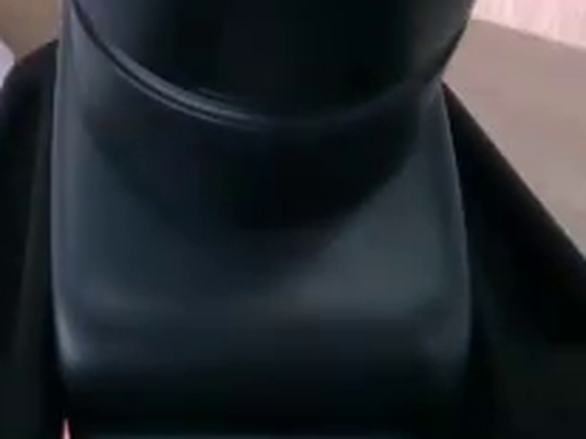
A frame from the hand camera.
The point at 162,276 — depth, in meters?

0.082 meters

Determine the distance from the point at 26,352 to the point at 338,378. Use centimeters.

2.8 centimeters

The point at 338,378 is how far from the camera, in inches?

3.4 inches

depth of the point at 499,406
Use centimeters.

8.5 centimeters

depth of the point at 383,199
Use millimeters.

88 millimeters

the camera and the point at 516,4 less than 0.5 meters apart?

no

